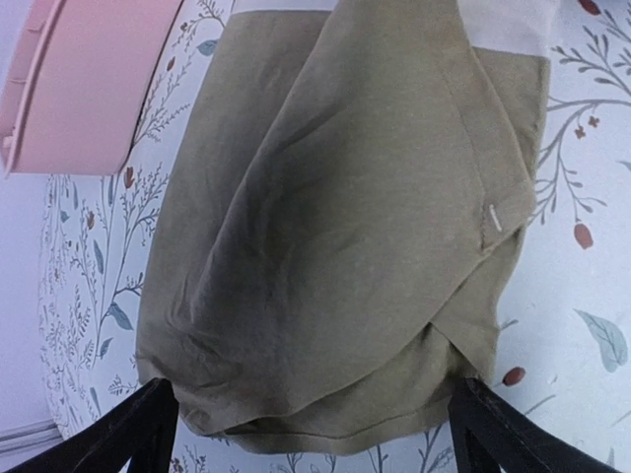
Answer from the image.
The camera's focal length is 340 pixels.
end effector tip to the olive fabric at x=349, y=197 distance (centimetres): 6.7
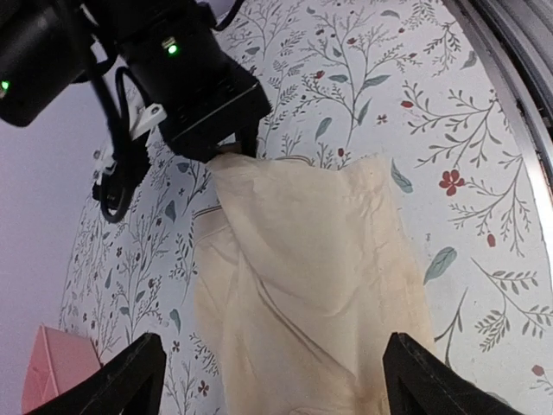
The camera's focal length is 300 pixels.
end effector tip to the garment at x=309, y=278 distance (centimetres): 10.9
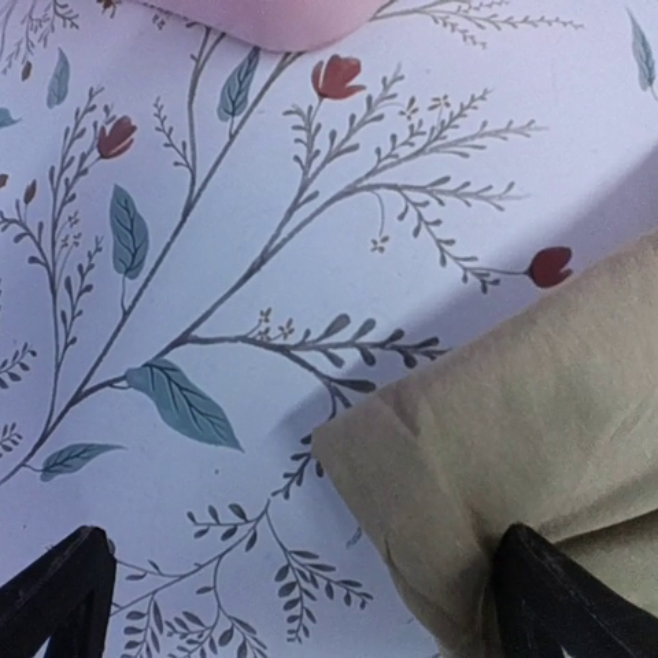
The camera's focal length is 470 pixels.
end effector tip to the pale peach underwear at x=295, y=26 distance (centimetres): 12.6
